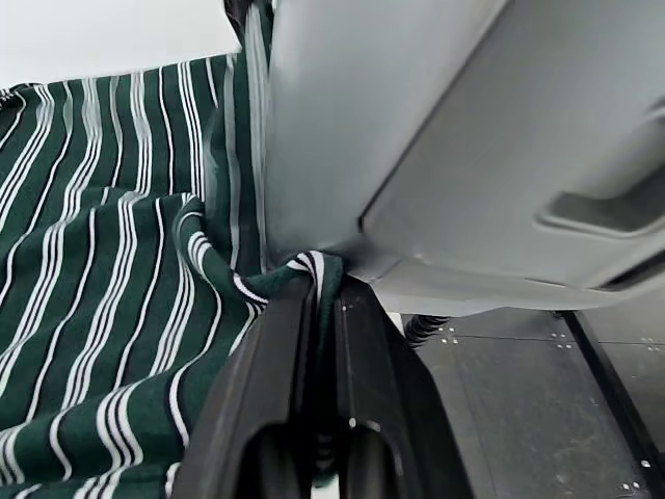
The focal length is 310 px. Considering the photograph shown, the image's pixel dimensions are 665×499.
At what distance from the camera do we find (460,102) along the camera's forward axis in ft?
0.202

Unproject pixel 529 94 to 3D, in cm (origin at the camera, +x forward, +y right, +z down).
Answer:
(6.1, 3.7, -3.3)

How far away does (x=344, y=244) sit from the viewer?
0.085 m

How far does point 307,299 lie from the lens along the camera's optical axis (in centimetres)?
7.2

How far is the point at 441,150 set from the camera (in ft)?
0.226

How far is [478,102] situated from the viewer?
6.2cm

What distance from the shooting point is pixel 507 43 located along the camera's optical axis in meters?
0.051

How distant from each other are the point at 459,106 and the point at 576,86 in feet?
0.070

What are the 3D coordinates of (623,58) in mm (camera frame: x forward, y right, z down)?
(54, 51, -36)

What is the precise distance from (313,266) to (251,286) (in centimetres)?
3.1

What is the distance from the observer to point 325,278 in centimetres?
7.6

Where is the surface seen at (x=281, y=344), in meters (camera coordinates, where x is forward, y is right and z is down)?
(0.062, -0.011, 0.015)

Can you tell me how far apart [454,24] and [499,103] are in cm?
1.9

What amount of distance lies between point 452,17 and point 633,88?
40mm

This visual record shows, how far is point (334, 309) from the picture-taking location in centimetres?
7.2

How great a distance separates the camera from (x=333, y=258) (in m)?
0.078
